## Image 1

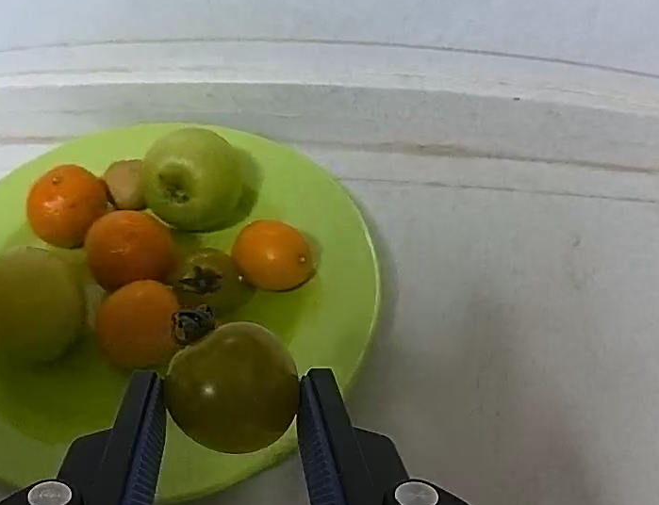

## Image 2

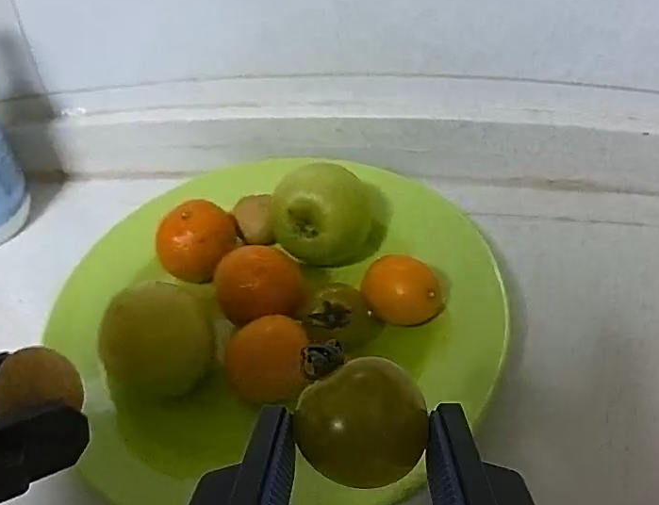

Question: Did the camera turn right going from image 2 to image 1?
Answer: Yes.

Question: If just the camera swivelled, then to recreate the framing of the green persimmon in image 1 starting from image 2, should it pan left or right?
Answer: Right.

